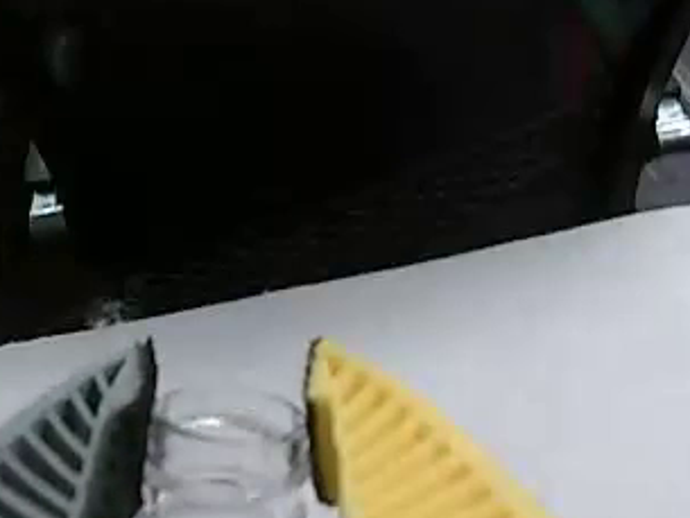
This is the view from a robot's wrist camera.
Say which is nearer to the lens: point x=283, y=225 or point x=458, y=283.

Point x=458, y=283

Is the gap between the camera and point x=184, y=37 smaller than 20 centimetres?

No

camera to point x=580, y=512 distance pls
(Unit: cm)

About 45.7 centimetres

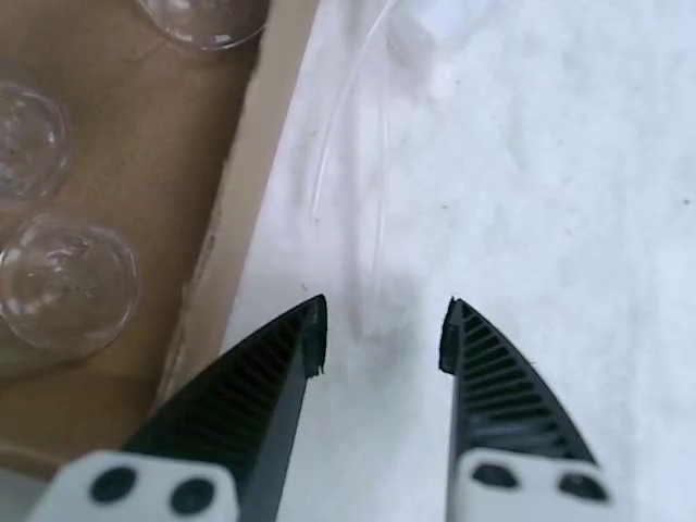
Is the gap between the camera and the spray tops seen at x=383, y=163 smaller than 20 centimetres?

Yes

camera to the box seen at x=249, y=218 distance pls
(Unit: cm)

About 13.7 centimetres

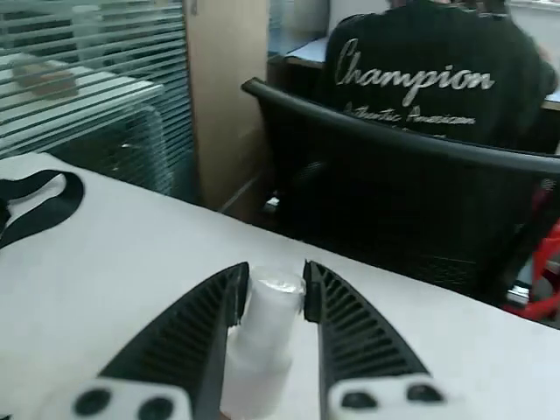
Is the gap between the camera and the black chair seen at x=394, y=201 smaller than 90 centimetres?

Yes

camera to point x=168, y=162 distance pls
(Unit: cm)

About 130.0 centimetres

